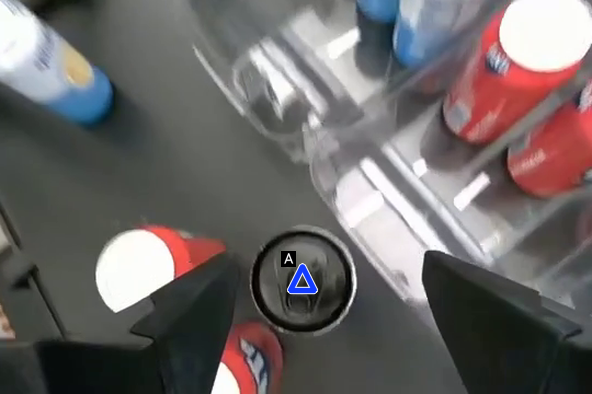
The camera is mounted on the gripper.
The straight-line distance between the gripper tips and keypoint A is 8 centimetres.
